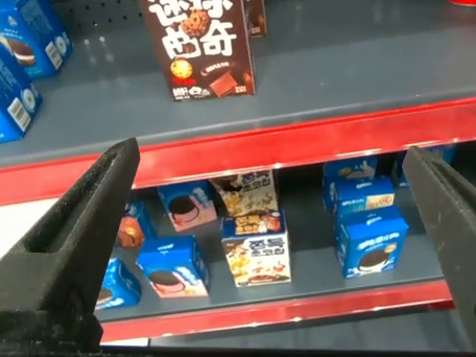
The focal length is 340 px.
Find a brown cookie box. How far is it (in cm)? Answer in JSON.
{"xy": [192, 10], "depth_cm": 29.9}
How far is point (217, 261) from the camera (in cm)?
70.7
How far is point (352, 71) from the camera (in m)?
0.37
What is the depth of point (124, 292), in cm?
64.5
